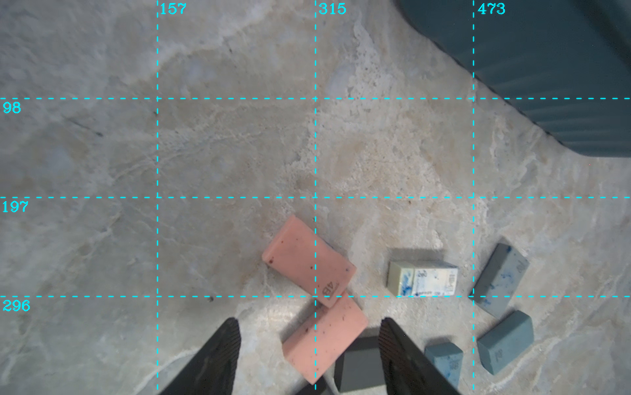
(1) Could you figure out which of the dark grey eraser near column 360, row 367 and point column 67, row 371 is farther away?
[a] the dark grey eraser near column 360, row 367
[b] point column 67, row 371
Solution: a
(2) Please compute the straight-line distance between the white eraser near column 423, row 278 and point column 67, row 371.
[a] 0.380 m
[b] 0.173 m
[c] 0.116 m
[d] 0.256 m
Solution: b
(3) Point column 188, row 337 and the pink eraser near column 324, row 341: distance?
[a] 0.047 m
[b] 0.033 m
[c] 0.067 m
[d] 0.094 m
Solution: c
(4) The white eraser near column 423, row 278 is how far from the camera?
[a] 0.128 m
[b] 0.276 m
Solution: a
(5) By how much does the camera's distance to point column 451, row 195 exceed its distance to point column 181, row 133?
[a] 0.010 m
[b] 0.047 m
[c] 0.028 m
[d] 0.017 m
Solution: b
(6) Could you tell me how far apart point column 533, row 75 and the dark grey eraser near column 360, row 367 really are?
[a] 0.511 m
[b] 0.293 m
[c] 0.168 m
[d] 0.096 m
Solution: c
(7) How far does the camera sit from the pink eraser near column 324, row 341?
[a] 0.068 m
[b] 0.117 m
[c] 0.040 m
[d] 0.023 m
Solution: b
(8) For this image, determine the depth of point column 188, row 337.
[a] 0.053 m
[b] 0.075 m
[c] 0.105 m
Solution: c
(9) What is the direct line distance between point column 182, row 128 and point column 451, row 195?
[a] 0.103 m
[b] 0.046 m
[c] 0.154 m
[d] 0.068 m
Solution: c
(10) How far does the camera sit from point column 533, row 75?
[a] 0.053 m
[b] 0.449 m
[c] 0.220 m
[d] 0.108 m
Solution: d
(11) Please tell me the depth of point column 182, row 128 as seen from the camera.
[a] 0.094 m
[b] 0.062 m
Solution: a
